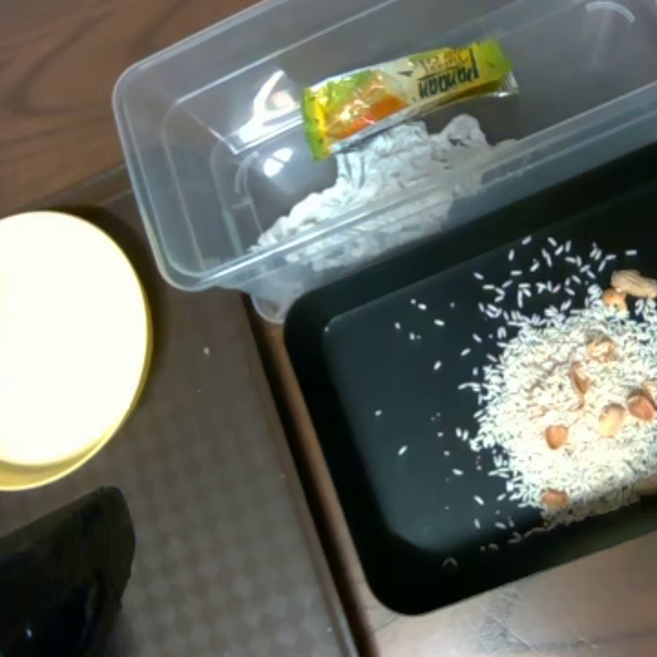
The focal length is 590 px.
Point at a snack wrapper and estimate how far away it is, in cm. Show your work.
Location: (362, 101)
Opposite edges: (304, 126), (505, 57)
Apparent size = √((505 − 304)² + (126 − 57)²) = 213 px
True size ≈ 13.2 cm
Depth = focal length × true size ÷ apparent size = 590 × 13.2 ÷ 213 = 36.6 cm
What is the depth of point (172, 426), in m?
0.385
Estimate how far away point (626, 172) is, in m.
0.343
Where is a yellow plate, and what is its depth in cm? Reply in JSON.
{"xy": [26, 356], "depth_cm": 40.9}
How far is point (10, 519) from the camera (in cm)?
39.4
